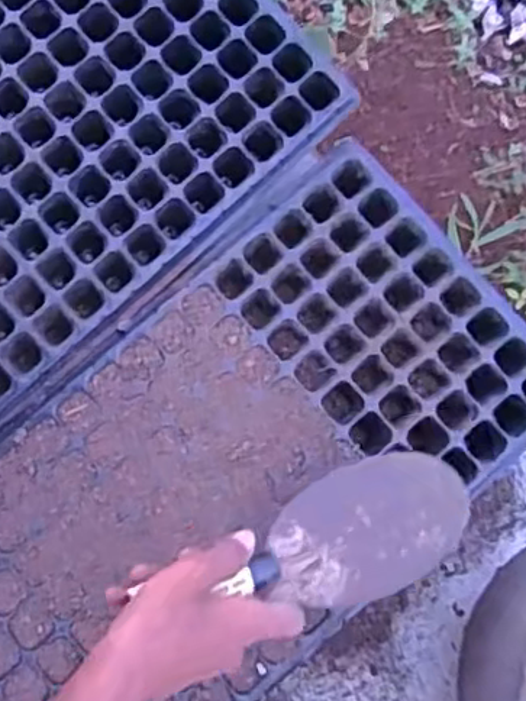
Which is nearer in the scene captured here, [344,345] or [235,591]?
[235,591]

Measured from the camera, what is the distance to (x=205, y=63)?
673 millimetres

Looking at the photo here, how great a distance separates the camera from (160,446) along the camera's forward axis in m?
0.632

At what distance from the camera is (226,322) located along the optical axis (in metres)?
0.655

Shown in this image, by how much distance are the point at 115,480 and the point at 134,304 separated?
0.441 feet

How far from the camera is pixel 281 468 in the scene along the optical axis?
25.52 inches

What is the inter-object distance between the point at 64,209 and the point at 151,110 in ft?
0.343

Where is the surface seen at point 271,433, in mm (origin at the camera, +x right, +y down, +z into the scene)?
(5, 64, 650)

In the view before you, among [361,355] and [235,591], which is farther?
[361,355]

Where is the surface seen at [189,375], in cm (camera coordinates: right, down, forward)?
(-5.8, 1.9, 64.3)

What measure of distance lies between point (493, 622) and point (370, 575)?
4.08 inches

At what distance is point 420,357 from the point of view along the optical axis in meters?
0.686

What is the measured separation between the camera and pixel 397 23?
5.309 feet

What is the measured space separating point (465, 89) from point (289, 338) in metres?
1.065

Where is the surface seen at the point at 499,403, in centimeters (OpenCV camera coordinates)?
(18.0, 4.1, 69.1)

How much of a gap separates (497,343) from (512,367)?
21mm

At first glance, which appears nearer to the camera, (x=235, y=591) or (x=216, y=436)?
(x=235, y=591)

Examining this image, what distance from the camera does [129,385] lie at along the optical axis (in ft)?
2.077

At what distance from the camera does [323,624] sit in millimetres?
640

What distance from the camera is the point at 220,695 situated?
2.024 feet

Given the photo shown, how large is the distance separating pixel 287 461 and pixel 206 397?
7.8 centimetres
